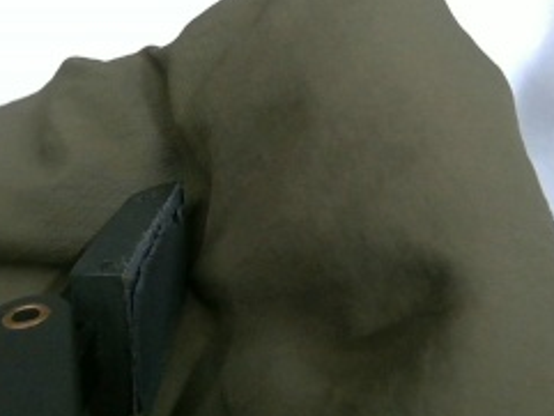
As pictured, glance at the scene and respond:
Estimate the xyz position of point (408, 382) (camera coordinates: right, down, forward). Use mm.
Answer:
(17, 22, 64)

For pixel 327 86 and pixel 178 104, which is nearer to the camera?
pixel 327 86

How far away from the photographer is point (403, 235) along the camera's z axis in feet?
0.235

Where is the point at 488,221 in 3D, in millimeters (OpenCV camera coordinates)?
(29, 2, 69)

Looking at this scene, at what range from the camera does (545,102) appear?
226 mm

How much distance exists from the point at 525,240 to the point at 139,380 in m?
0.061

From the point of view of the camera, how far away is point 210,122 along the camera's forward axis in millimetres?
105

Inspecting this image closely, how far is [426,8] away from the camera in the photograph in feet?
0.293

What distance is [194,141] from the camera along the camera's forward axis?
0.385 feet

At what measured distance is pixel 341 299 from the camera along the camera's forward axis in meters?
0.078

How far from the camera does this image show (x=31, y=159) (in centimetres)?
14.2

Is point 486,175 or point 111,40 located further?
point 111,40

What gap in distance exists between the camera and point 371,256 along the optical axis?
75mm

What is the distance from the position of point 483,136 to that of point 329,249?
0.029m

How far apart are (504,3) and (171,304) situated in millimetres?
251

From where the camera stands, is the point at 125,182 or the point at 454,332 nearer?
the point at 454,332
